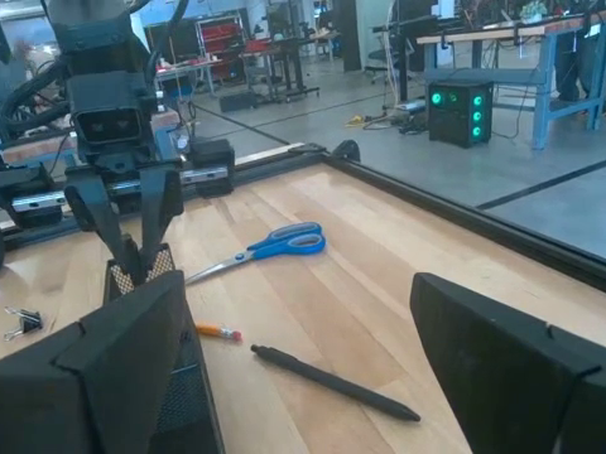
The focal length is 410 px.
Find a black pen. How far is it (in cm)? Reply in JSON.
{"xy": [369, 397], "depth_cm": 29.2}
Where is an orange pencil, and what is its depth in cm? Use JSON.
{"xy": [208, 329], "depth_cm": 39.8}
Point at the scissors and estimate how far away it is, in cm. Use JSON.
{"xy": [296, 240], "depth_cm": 51.9}
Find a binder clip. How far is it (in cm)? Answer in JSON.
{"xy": [29, 317], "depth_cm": 46.3}
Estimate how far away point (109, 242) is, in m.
0.30
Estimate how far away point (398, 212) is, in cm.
56.8
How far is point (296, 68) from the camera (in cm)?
451.1
